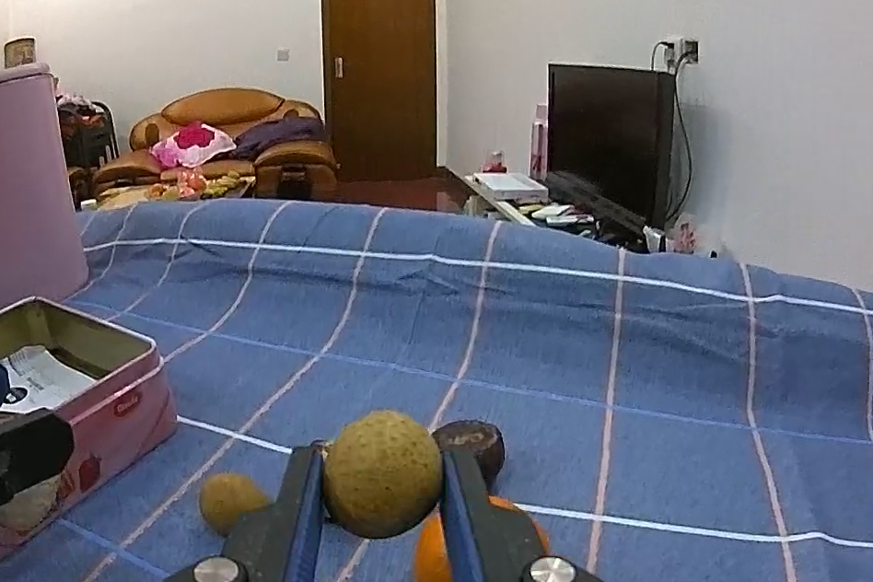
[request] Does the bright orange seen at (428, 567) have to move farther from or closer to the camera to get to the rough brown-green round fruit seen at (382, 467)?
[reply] closer
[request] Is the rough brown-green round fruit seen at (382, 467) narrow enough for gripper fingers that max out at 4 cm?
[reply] yes
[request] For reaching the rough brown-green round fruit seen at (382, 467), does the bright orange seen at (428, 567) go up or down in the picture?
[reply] up
